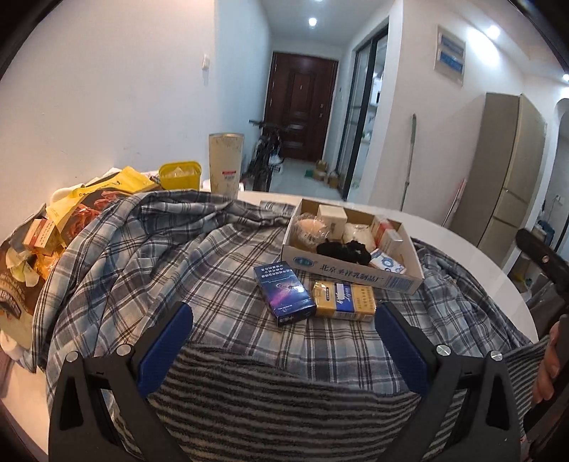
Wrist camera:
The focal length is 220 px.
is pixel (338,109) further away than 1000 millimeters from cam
yes
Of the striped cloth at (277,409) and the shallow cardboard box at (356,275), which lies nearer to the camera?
the striped cloth
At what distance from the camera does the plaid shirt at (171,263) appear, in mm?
310 millimeters
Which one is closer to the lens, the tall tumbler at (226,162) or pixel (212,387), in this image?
pixel (212,387)
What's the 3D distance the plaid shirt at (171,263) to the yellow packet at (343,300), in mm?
262 millimeters
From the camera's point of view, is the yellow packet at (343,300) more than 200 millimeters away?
yes
